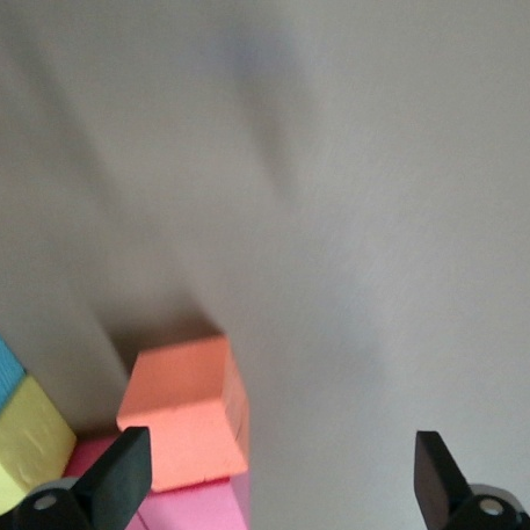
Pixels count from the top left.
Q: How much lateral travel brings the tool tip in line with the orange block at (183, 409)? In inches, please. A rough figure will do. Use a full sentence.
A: Measured left/right from the fingertips, the orange block at (183, 409) sits 2 inches left.
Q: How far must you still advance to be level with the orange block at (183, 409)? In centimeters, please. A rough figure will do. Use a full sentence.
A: Along the tool axis, the orange block at (183, 409) sits beyond the tool tip by 7 centimeters.
